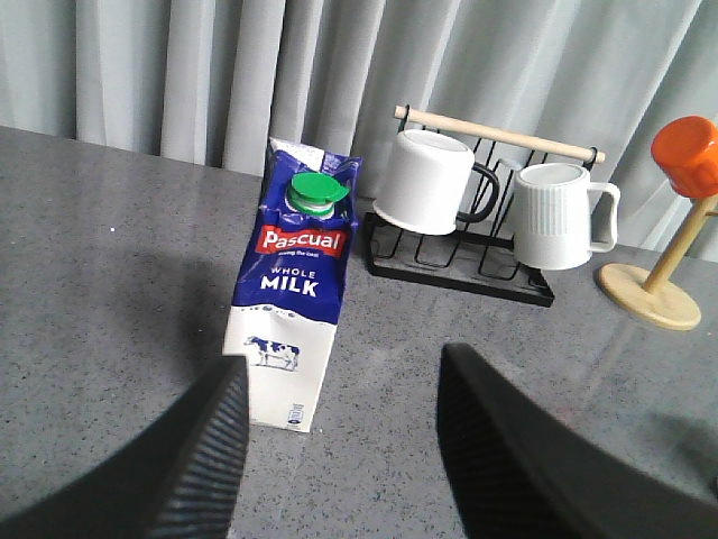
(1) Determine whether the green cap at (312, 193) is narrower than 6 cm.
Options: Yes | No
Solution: Yes
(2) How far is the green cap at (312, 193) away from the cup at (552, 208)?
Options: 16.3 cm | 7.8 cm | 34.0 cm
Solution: 34.0 cm
